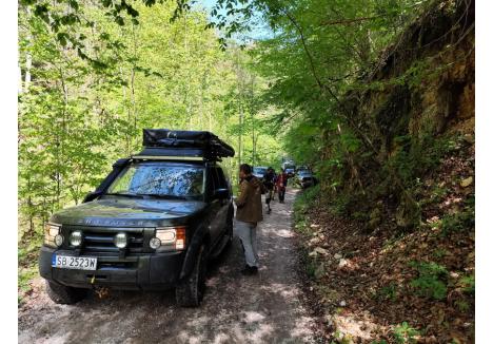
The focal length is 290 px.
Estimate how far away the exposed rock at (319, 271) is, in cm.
554.7
